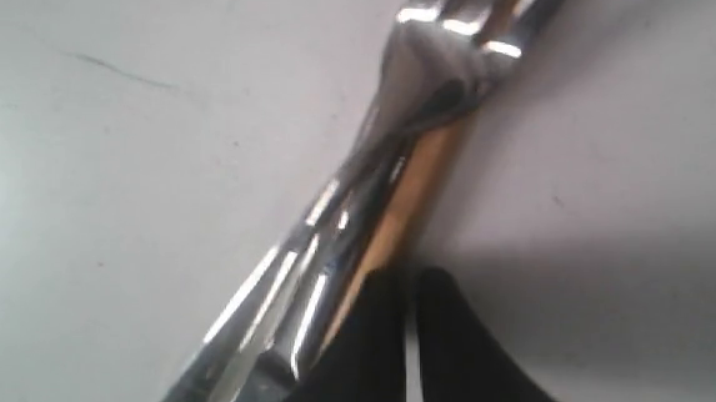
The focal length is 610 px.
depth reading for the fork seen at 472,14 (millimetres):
111
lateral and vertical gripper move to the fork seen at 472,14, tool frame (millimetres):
14 to the right, then 62 up
